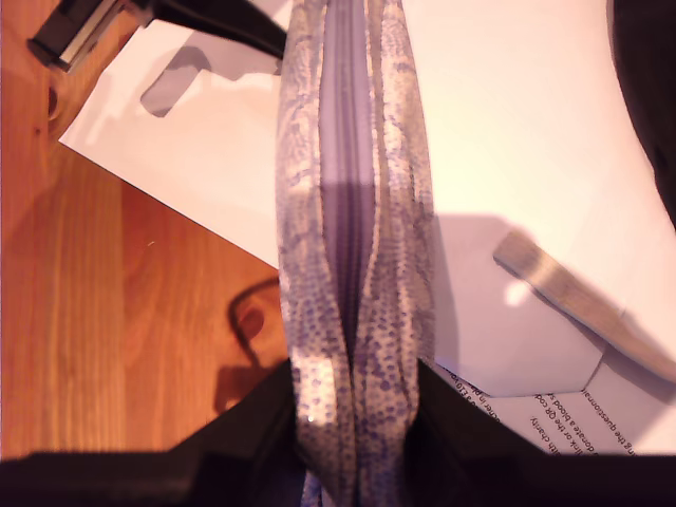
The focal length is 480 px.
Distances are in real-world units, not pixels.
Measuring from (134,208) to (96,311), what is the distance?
0.056 meters

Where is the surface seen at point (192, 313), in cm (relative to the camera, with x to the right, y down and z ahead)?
(-7.6, 2.8, 23.8)

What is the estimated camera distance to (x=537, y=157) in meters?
0.230

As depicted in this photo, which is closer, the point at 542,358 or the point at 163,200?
the point at 542,358

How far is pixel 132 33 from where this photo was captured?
0.926ft

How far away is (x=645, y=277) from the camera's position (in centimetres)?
21.0

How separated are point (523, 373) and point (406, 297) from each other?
0.141 meters

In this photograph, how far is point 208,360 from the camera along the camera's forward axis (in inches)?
9.10

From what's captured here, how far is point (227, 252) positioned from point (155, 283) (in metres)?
0.040

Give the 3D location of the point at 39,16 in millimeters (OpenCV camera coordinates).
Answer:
(-190, -149, 296)

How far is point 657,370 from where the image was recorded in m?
0.202

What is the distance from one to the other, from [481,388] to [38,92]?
294 mm

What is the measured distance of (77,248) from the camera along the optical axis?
0.835 feet

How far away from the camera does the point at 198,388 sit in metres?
0.229

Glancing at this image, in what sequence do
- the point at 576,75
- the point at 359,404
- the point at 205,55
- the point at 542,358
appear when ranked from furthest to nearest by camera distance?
the point at 205,55, the point at 576,75, the point at 542,358, the point at 359,404

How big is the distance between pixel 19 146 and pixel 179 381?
169 mm

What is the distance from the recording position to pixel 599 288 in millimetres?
212

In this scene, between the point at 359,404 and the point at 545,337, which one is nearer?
the point at 359,404

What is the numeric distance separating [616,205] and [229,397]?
19.9 centimetres

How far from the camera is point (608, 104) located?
230 millimetres

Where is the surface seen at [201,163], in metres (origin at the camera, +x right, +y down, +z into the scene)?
(-0.077, -0.050, 0.256)

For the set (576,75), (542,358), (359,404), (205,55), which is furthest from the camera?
(205,55)
